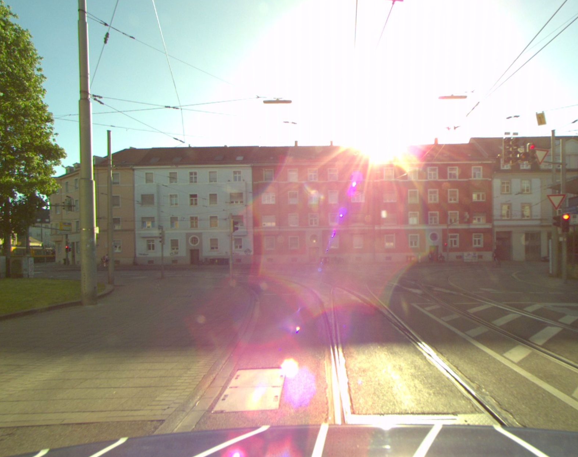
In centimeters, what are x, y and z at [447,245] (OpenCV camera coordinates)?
(2334, 251, 4658)

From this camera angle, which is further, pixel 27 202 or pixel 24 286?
pixel 27 202

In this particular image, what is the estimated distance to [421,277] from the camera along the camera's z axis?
65.2 ft

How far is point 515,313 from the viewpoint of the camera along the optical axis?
7.99m

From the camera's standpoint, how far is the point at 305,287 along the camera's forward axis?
15636mm

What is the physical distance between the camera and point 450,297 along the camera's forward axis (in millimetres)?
11139

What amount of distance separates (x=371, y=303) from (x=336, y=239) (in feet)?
131

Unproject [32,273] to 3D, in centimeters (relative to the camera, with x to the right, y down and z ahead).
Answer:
(-1637, 303, 2365)

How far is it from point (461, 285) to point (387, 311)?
8172 millimetres

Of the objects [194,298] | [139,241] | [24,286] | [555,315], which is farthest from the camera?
[139,241]

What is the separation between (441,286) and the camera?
14.7m

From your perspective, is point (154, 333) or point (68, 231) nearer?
point (154, 333)

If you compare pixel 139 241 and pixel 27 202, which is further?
pixel 139 241

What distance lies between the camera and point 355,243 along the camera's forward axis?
164 ft

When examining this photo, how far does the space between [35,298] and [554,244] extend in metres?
24.0

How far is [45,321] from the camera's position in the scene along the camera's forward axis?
926cm

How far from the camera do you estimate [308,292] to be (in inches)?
536

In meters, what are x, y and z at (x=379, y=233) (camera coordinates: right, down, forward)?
(13.93, 0.78, 49.40)

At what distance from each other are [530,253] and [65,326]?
186 ft

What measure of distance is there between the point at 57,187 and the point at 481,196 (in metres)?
49.7

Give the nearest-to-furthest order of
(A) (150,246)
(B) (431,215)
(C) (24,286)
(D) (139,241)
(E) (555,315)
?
1. (E) (555,315)
2. (C) (24,286)
3. (B) (431,215)
4. (D) (139,241)
5. (A) (150,246)

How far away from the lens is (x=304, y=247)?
50573 millimetres

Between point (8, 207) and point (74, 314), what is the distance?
43.2 feet
